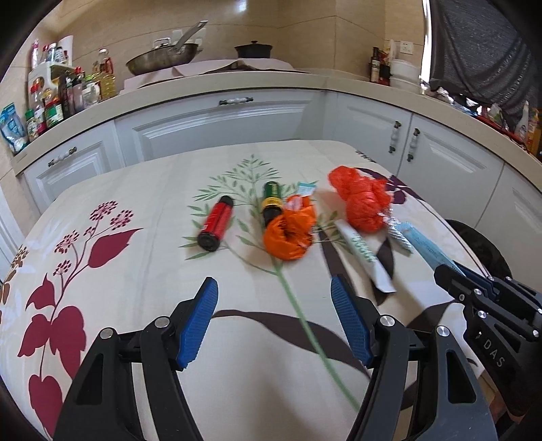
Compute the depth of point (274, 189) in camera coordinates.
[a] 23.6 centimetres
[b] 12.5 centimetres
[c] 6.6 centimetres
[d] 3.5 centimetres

a

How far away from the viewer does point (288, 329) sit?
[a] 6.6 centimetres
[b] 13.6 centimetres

b

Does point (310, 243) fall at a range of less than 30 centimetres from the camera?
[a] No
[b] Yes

b

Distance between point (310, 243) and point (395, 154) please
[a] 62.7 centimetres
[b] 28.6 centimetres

a

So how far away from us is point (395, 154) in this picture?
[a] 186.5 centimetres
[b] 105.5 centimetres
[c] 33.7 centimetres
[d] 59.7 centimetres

d

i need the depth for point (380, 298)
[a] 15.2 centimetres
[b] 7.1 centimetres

a

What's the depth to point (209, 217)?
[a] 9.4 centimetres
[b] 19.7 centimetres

b

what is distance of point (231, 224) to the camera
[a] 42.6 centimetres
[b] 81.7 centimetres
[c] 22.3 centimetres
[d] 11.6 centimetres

c

